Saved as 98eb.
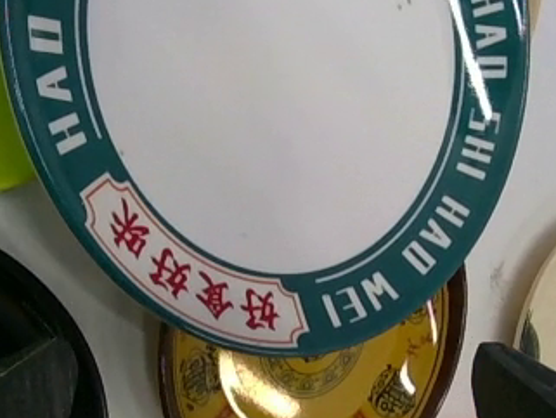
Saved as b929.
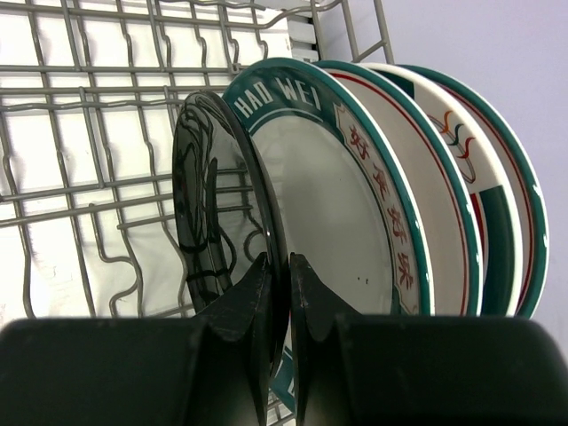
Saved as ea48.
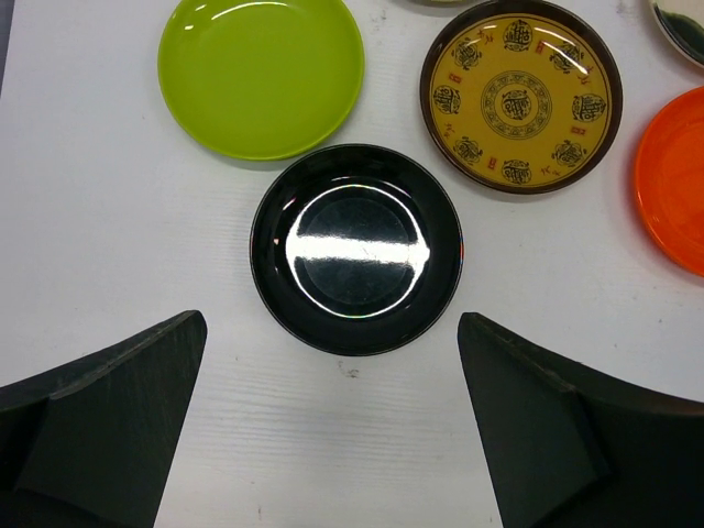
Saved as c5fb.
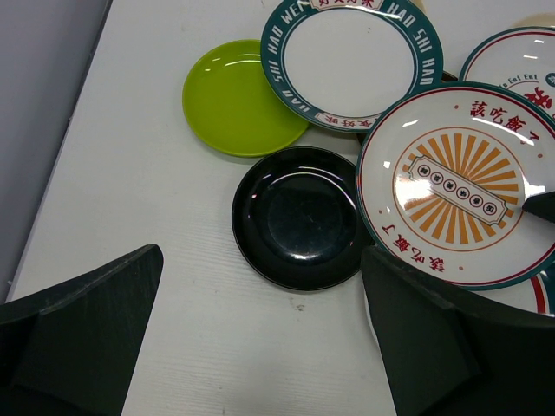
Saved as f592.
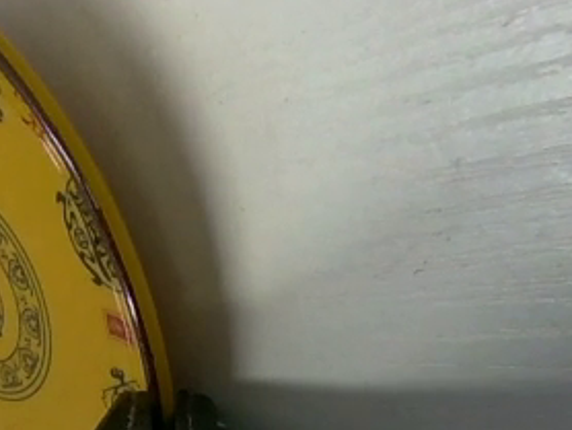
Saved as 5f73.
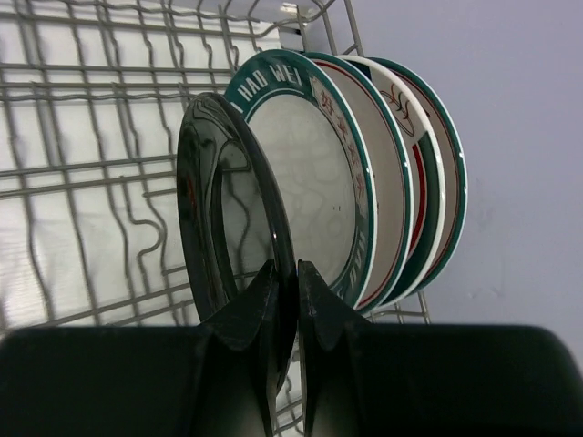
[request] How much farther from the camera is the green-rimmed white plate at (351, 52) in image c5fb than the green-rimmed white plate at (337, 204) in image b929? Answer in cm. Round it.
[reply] 22cm
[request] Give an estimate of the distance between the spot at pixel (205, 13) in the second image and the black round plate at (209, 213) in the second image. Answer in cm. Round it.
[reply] about 20cm
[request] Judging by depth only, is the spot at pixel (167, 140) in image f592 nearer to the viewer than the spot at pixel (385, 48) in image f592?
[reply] nope
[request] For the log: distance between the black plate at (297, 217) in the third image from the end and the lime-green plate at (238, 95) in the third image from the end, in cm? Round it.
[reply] about 16cm
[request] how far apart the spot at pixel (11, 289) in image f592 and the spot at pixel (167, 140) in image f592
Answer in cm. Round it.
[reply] about 5cm
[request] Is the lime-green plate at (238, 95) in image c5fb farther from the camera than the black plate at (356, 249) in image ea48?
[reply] yep
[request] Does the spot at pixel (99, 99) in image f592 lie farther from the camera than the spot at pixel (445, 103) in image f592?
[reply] yep
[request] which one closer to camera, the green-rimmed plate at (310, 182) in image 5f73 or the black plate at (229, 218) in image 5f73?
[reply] the black plate
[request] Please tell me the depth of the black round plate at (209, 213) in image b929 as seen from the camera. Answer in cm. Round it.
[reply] about 21cm
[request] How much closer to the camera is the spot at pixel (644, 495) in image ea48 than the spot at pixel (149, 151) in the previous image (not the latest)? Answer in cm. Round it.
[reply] 8cm
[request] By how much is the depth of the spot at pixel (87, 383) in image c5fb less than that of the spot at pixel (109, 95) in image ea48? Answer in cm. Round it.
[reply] 24cm
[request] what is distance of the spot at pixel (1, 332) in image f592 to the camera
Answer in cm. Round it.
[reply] about 16cm
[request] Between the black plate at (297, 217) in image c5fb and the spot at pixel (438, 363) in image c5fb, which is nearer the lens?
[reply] the spot at pixel (438, 363) in image c5fb
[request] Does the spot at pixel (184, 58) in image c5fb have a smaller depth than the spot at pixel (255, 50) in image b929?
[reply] nope
